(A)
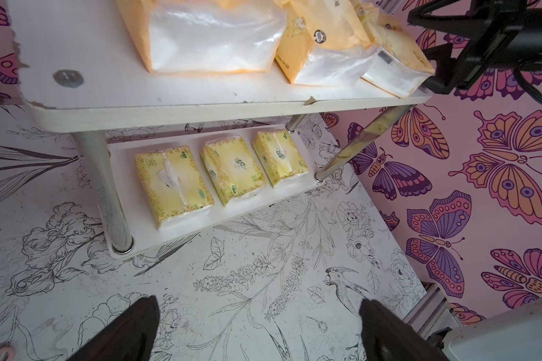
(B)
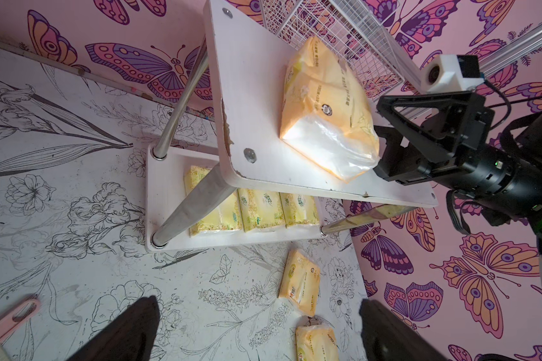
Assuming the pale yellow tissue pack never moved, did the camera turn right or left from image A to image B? left
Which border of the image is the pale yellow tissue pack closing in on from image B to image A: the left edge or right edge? left edge
